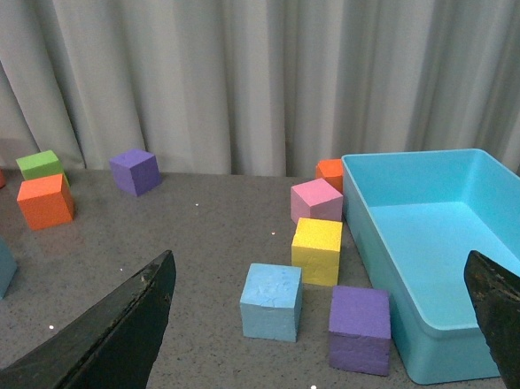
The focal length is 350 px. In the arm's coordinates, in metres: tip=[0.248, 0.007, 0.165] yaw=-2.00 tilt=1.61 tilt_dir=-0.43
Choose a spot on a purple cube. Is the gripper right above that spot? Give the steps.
Purple cube: at (360, 329)
Going straight down, the gripper lands: below the picture
Offset right in the picture ≈ 0.058 m
Offset up in the picture ≈ 0.150 m
Picture right, in the arm's axes = (cos(yaw), sin(yaw)) = (cos(-2.00), sin(-2.00)) = (-0.416, -0.909)
Picture up, in the arm's axes = (-sin(yaw), cos(yaw)) = (0.909, -0.416)
Move = offset right × picture right + offset up × picture up = 0.058 × (-0.416, -0.909) + 0.150 × (0.909, -0.416) = (0.112, -0.115) m
Goal = tip + move = (0.248, 0.007) + (0.112, -0.115) = (0.360, -0.108) m
Distance to move = √(0.112² + (-0.115)²) = 0.161 m
Lined up (within 0.02 m)? 0.161 ≥ 0.02, so no
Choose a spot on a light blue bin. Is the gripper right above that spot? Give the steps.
Light blue bin: at (447, 354)
Going straight down, the gripper lands: below the picture
Offset right in the picture ≈ 0.131 m
Offset up in the picture ≈ 0.125 m
Picture right, in the arm's axes = (cos(yaw), sin(yaw)) = (cos(-2.00), sin(-2.00)) = (-0.416, -0.909)
Picture up, in the arm's axes = (-sin(yaw), cos(yaw)) = (0.909, -0.416)
Move = offset right × picture right + offset up × picture up = 0.131 × (-0.416, -0.909) + 0.125 × (0.909, -0.416) = (0.059, -0.171) m
Goal = tip + move = (0.248, 0.007) + (0.059, -0.171) = (0.307, -0.164) m
Distance to move = √(0.059² + (-0.171)²) = 0.181 m
Lined up (within 0.02 m)? 0.181 ≥ 0.02, so no
